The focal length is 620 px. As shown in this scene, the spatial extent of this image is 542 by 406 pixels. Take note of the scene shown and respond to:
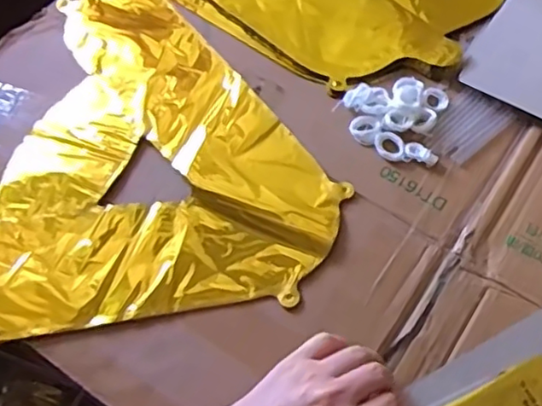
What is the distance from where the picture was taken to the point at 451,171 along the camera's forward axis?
54.1 cm

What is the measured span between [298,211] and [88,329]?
190 millimetres

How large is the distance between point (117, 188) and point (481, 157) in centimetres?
32.3

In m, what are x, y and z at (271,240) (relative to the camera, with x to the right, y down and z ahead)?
(0.001, 0.031, 0.514)

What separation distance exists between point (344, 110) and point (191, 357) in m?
0.258

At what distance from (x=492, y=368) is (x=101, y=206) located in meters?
0.344

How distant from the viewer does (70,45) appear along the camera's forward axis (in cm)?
64.2

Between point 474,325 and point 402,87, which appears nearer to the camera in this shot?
point 474,325

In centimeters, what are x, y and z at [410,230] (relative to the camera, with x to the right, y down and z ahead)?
(11.8, 2.3, 51.5)

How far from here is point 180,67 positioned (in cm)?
61.2

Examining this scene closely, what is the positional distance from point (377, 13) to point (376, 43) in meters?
0.044

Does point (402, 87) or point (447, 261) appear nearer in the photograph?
point (447, 261)

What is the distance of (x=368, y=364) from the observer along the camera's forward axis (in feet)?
1.351

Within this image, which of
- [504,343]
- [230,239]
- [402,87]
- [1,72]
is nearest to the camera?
[504,343]

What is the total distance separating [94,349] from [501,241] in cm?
33.7

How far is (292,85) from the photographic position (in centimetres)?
59.8

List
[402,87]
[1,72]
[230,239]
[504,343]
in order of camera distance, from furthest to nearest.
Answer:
1. [1,72]
2. [402,87]
3. [230,239]
4. [504,343]

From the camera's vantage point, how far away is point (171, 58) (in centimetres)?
61.7

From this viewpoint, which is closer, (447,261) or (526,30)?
(447,261)

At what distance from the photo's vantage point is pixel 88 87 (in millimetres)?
613

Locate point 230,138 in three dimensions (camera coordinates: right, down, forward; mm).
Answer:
(-34, -58, 561)

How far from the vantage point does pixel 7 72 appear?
25.47 inches

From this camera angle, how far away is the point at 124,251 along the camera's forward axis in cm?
52.0
